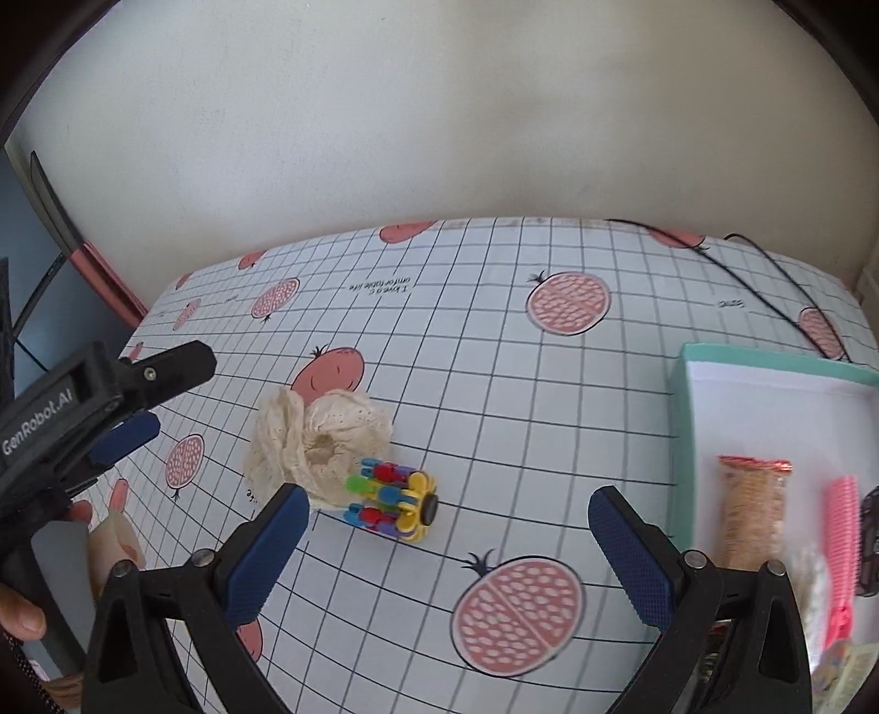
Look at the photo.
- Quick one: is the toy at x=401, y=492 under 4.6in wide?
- yes
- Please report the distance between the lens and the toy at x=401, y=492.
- approx. 6.0in
